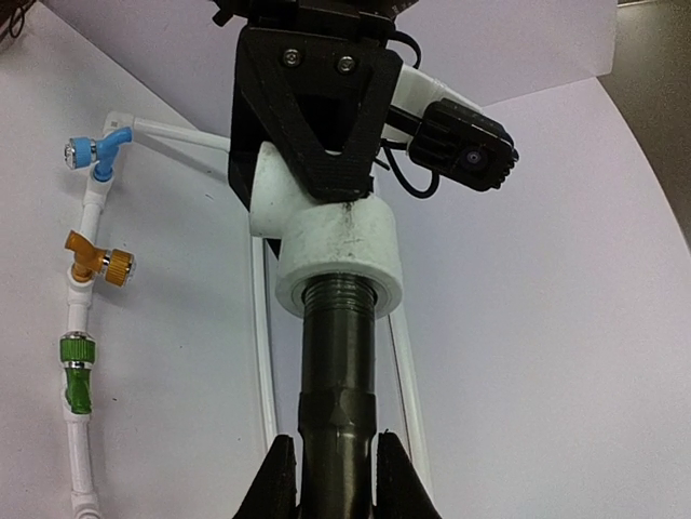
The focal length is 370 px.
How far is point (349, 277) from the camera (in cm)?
10.1
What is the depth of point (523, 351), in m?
0.61
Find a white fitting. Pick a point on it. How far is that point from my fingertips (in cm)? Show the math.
Where the fingertips would meet: pixel (345, 446), depth ≈ 9.4 cm
White fitting: pixel (349, 238), depth ≈ 10.1 cm
Forward = object depth - fingertip depth = 10.1 - 9.4 = 0.7 cm
Right of the fingertips ≈ 0.1 cm
Down from the fingertips ≈ -5.7 cm
Total distance = √(forward² + right² + down²) = √(0.7² + 0.1² + (-5.7)²) = 5.7 cm
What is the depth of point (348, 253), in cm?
9.8
